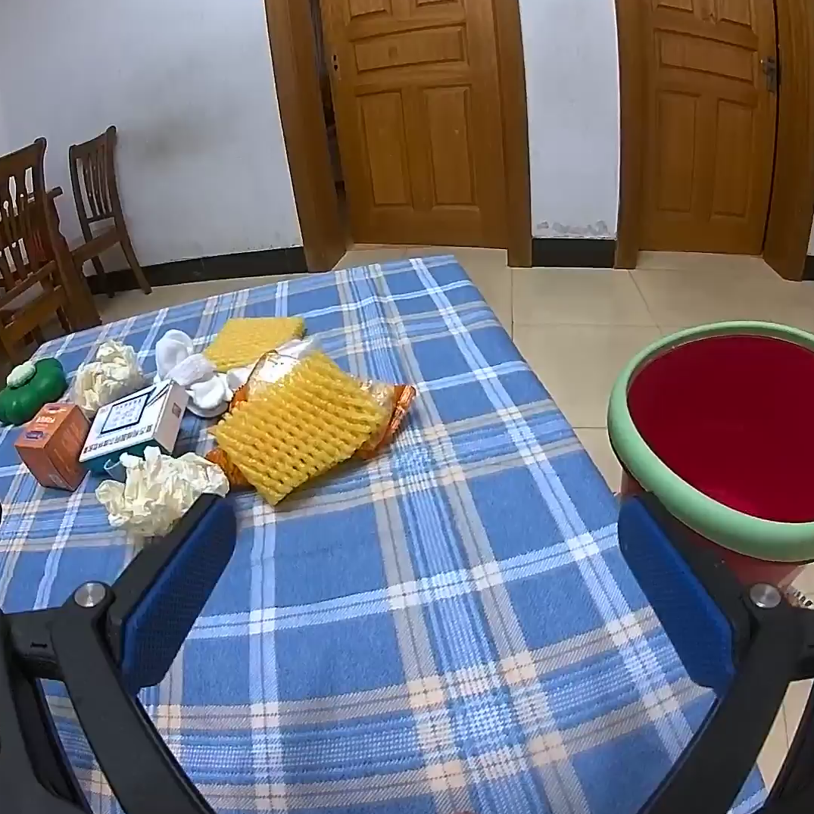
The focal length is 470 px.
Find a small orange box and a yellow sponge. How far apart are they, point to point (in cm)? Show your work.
Small orange box: pixel (51, 441), depth ≈ 23.7 cm
Yellow sponge: pixel (311, 417), depth ≈ 24.8 cm
Difference across the image ≈ 19.4 cm
Depth difference = 24.8 - 23.7 = 1.1 cm
Total distance = sqrt(difference across the image^2 + depth difference^2) = sqrt(19.4^2 + 1.1^2) = 19.4 cm
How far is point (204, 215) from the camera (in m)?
1.946
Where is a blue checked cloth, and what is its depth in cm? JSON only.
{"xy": [433, 635], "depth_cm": 16.9}
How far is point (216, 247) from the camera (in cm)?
204.0
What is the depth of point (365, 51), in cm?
170.7
